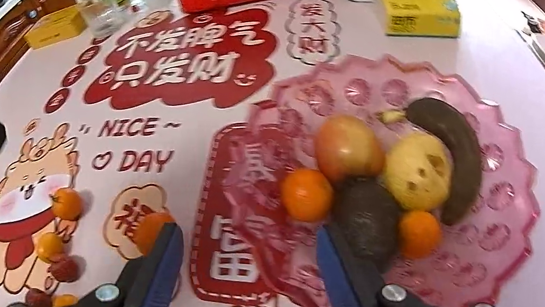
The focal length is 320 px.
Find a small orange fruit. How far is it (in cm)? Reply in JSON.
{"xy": [305, 191], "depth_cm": 25.3}
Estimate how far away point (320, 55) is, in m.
0.45
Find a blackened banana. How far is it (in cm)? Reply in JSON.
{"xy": [431, 114], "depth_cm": 28.0}
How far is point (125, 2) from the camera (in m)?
0.69
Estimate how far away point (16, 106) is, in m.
0.54
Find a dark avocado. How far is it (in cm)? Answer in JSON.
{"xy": [367, 215], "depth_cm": 23.2}
